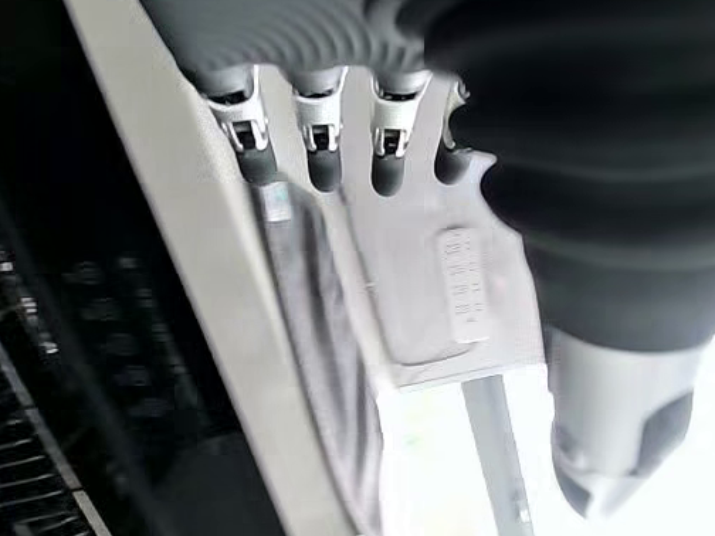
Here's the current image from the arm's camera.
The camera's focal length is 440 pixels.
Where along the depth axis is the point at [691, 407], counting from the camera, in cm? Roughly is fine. 7 centimetres
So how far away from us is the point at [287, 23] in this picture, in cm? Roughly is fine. 7 centimetres
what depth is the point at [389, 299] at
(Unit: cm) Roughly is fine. 80 centimetres
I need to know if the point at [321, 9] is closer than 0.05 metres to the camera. no
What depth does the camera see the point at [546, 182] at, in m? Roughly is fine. 0.06 metres
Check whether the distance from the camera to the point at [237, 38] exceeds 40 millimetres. yes
